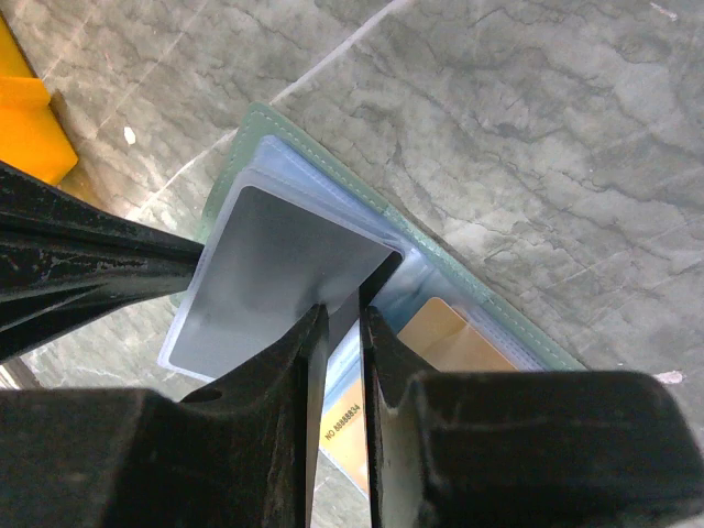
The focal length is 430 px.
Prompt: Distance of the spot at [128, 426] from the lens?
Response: roughly 32 millimeters

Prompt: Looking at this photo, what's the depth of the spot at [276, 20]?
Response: roughly 139 millimeters

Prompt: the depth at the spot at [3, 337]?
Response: roughly 124 millimeters

